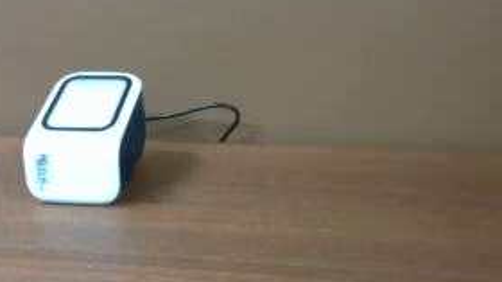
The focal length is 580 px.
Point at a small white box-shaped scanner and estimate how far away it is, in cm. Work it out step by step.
Location: (85, 141)
Edges: (25, 138), (144, 138)
Span in pixels = 144 - 25 = 119 px
True span: about 10.5 cm
Depth = focal length * true span / span in pixels = 580 * 10.5 / 119 = 51.2 cm
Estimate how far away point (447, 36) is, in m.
0.58
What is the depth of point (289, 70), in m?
0.61
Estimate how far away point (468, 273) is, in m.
0.42
